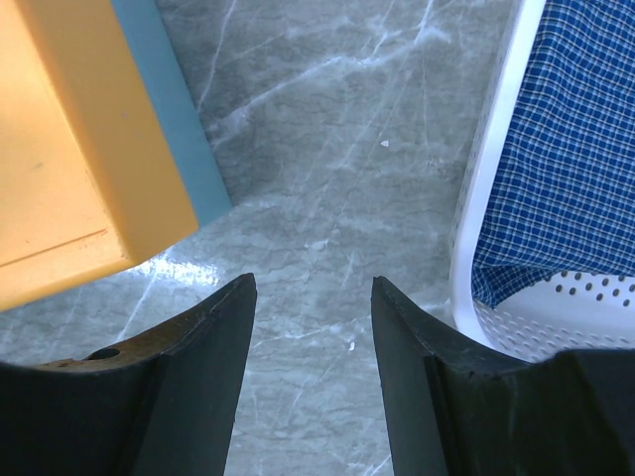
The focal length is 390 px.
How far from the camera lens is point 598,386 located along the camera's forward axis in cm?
3.1

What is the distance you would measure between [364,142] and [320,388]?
191 millimetres

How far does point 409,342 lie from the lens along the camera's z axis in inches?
3.34

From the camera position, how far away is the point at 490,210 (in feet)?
0.661

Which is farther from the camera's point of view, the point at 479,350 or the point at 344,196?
the point at 344,196

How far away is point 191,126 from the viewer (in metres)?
0.244

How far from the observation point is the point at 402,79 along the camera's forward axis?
260mm

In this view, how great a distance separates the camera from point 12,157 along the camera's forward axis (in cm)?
12.9

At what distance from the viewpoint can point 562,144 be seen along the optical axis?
0.209 metres

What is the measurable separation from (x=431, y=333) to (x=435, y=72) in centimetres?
22.1

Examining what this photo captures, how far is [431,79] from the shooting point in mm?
260

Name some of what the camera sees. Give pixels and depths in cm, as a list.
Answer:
- white lattice basket [486,178]: 18.7 cm
- toolbox [60,149]: 12.7 cm
- blue checked cloth [585,149]: 21.1 cm

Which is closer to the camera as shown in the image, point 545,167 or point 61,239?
point 61,239

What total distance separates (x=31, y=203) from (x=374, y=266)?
0.209 m

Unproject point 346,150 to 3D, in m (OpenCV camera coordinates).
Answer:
(0.015, -0.059, 0.270)

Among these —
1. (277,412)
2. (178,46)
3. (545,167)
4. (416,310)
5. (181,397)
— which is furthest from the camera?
(277,412)

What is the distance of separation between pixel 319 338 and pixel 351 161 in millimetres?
135

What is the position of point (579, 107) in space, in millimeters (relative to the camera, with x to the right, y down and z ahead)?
(137, -69, 208)
